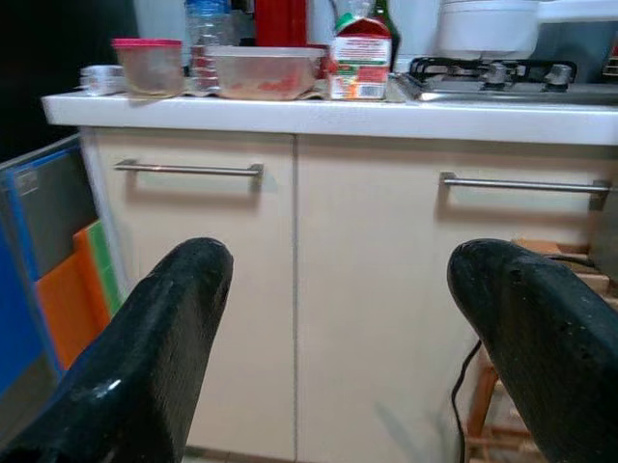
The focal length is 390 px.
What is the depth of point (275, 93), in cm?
49.4
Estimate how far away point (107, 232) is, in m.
0.60
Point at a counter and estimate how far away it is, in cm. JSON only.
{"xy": [385, 114], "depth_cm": 47.6}
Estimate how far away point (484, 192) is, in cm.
49.9
